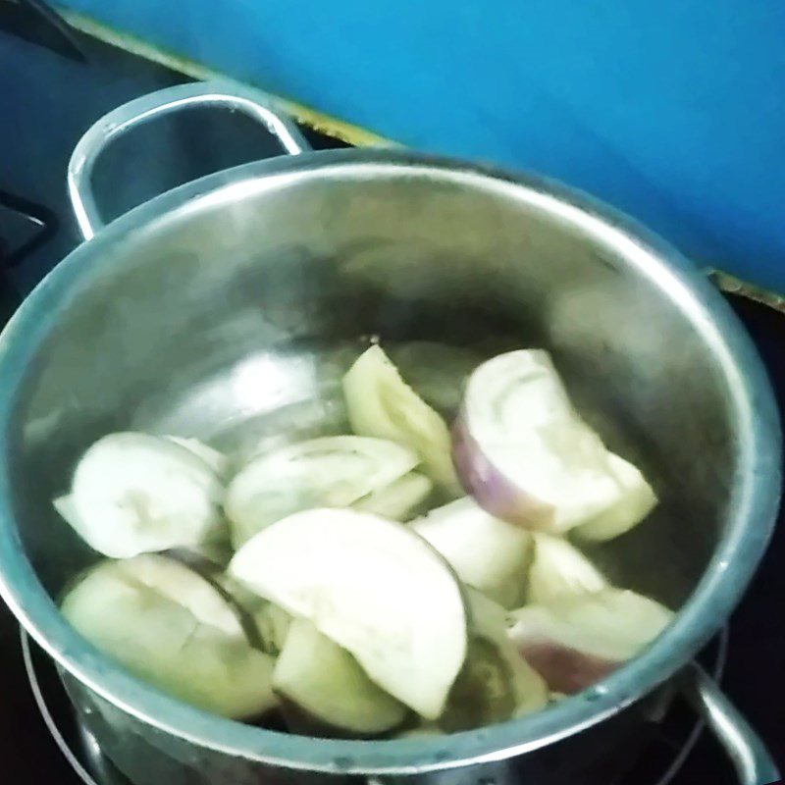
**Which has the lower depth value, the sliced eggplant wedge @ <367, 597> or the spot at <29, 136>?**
sliced eggplant wedge @ <367, 597>

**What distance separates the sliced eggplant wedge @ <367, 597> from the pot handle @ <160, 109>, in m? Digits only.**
0.162

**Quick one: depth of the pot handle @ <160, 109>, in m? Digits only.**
0.526

